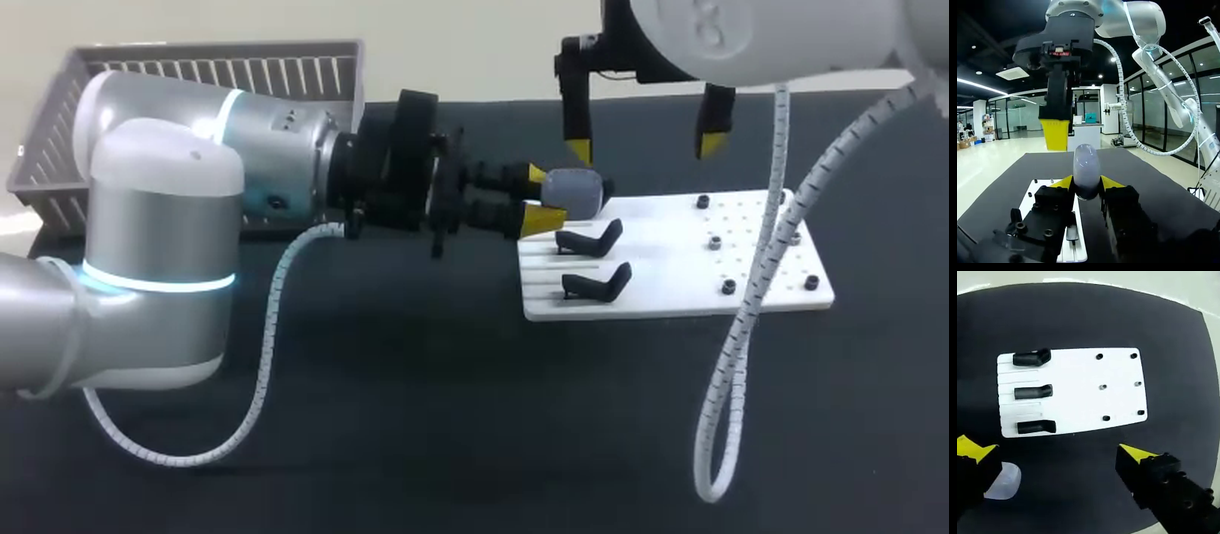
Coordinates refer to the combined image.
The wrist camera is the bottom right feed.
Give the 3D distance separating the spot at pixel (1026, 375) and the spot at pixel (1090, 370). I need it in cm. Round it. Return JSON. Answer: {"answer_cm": 12}
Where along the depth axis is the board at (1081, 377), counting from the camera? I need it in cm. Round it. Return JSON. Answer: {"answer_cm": 30}
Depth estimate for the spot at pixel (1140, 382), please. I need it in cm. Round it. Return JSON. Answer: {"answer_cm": 33}
